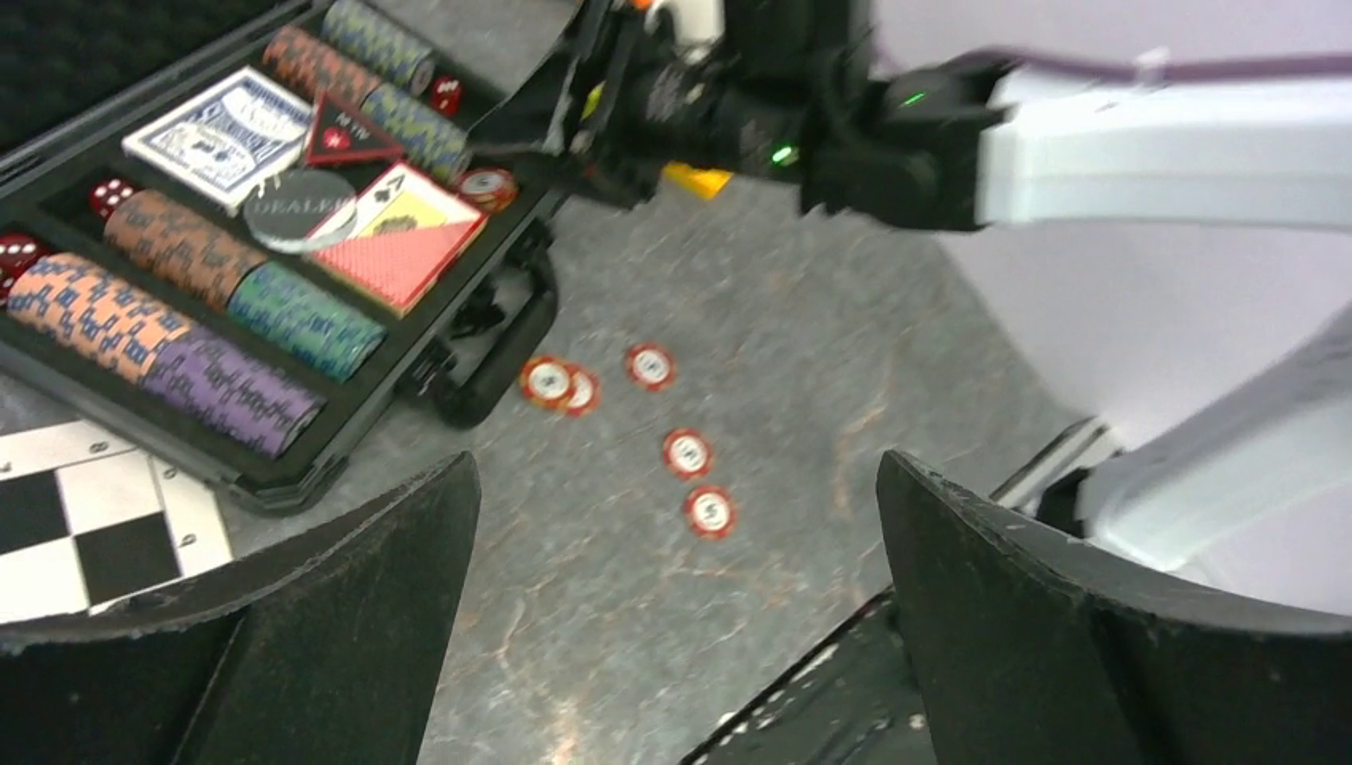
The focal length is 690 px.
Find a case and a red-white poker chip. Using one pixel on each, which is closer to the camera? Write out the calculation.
Case: at (106, 62), depth ≈ 38.7 cm
Red-white poker chip: at (711, 509), depth ≈ 49.1 cm
Comparison: 38.7 < 49.1
Closer to the camera: case
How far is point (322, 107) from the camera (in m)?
0.418
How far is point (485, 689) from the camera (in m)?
0.381
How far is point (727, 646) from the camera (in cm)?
45.3
